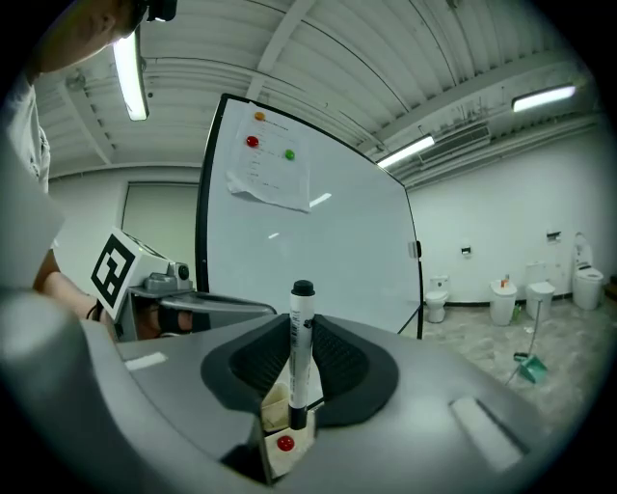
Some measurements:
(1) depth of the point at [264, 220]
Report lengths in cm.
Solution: 30.2 cm
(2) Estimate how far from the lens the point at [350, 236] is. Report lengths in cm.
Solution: 46.4 cm
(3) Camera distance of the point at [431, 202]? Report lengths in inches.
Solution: 94.7 in
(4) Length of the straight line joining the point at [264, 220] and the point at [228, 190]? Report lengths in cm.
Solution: 9.6 cm
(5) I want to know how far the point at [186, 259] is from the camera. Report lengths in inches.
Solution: 72.4 in
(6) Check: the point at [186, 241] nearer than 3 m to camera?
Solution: yes
